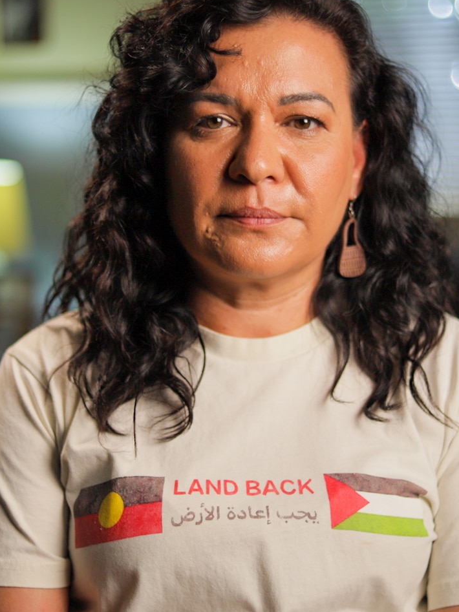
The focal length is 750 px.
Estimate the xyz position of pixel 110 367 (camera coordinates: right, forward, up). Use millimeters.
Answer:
(-180, 1140, -93)

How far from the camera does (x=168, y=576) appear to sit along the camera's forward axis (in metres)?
1.01

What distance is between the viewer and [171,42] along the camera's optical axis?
1096 millimetres

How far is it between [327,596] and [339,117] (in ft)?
2.22

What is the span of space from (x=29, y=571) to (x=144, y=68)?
0.75m

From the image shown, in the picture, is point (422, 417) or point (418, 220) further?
point (418, 220)

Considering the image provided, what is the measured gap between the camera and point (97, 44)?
3.33 m

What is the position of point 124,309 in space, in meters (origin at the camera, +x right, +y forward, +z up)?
(-0.17, 1.19, -0.01)

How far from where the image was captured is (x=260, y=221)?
103cm

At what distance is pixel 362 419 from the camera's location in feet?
3.59

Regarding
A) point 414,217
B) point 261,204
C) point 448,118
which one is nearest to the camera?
point 261,204

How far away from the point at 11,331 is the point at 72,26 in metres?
1.39

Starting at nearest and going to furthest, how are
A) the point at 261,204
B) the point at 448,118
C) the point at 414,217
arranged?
the point at 261,204 → the point at 414,217 → the point at 448,118

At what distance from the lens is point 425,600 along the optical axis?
43.8 inches

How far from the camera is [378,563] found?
1.02 m

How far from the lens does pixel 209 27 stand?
41.3 inches

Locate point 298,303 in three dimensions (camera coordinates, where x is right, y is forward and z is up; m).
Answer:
(0.11, 1.17, 0.00)

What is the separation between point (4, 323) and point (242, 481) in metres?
2.53

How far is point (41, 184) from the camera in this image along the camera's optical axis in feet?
11.5

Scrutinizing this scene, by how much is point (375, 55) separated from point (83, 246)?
586mm

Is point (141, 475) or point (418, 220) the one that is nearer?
point (141, 475)

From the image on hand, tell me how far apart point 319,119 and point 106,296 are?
428mm
